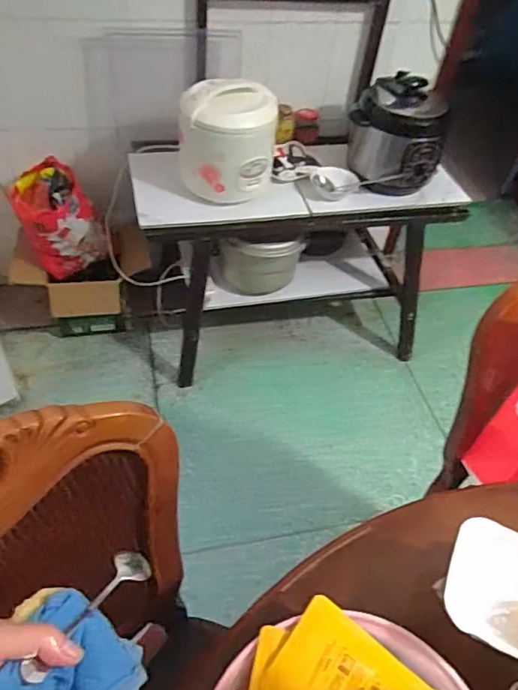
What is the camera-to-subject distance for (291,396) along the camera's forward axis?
1800 mm

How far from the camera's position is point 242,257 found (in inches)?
64.14

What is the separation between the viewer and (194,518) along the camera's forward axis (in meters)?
1.51

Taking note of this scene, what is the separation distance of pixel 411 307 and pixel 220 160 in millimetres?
898

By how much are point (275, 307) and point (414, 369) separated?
56.1 centimetres

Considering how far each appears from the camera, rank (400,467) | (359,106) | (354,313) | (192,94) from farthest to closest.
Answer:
(354,313), (400,467), (359,106), (192,94)

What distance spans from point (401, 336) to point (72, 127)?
4.194 feet

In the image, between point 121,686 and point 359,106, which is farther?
point 359,106

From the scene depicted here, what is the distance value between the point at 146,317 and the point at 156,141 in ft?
2.04

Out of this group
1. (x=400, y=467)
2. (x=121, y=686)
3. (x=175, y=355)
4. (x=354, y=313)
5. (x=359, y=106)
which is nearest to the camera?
(x=121, y=686)

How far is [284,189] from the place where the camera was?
1.55 metres

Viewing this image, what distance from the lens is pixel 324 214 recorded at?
152.4 centimetres

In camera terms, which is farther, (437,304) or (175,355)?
(437,304)

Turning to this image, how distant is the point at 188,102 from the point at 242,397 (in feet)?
2.92

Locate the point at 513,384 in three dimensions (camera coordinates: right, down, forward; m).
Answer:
(0.441, 0.068, 0.932)

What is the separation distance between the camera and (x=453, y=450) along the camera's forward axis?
100.2 centimetres

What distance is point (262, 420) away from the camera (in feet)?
5.66

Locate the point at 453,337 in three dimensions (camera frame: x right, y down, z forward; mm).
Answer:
(735, -27, 2033)

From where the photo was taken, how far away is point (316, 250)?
1787mm

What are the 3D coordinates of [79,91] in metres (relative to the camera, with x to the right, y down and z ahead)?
(-0.507, -0.717, 1.520)

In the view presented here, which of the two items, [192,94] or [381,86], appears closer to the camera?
[192,94]

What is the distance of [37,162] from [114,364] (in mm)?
667

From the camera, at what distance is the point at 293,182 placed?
1.57 meters
